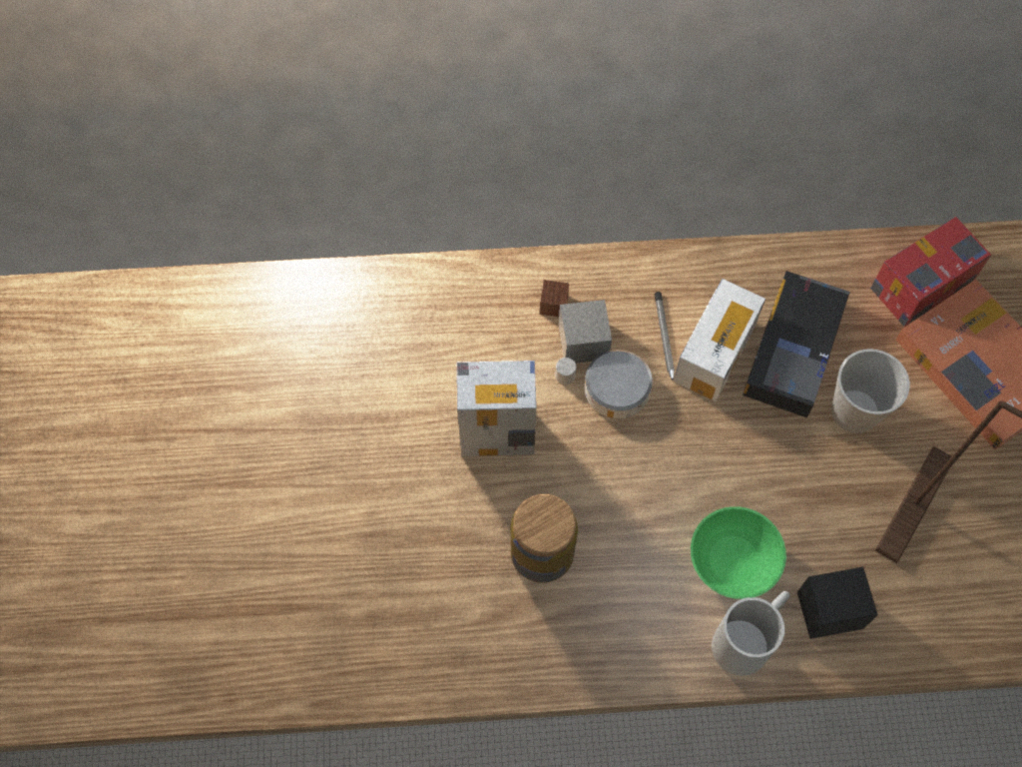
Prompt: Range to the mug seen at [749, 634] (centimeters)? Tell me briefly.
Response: Estimated at 159 centimetres.

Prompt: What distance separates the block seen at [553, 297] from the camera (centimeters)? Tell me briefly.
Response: 174 centimetres, roughly.

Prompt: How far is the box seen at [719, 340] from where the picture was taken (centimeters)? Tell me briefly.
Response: I'd say 167 centimetres.

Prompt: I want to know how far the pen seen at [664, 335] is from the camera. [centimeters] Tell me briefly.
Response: Estimated at 174 centimetres.

